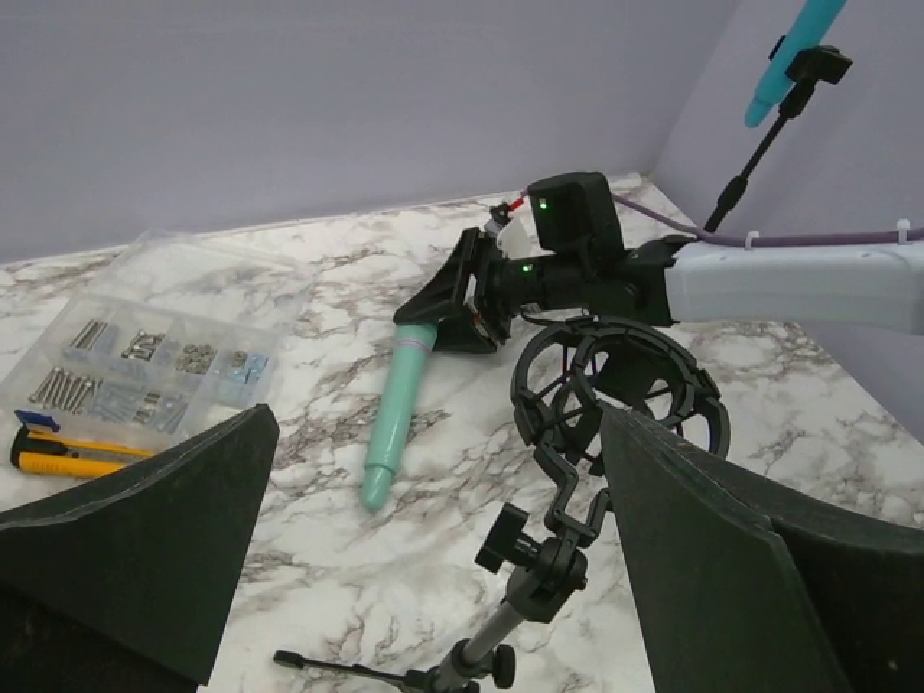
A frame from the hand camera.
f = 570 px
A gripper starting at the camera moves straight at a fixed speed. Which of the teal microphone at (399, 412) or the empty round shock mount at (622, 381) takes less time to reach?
The empty round shock mount.
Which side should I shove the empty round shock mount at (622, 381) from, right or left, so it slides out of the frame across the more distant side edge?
Right.
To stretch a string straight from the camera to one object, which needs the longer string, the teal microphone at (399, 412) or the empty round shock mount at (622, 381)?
The teal microphone.
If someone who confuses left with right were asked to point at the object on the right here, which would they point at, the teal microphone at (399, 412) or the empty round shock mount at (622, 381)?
The teal microphone.
